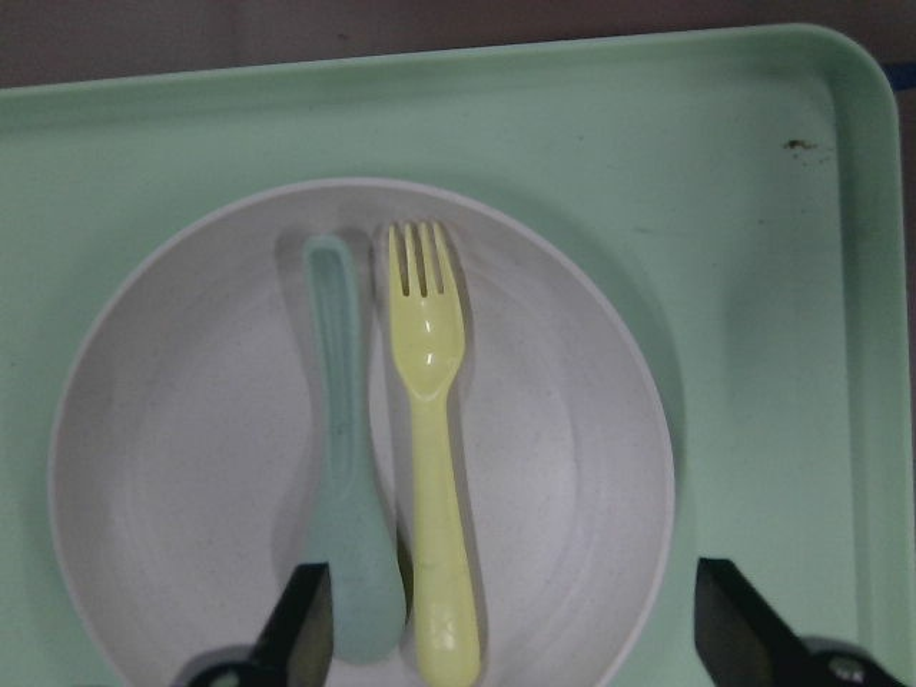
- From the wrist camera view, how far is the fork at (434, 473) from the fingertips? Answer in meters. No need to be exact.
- Around 0.07 metres.
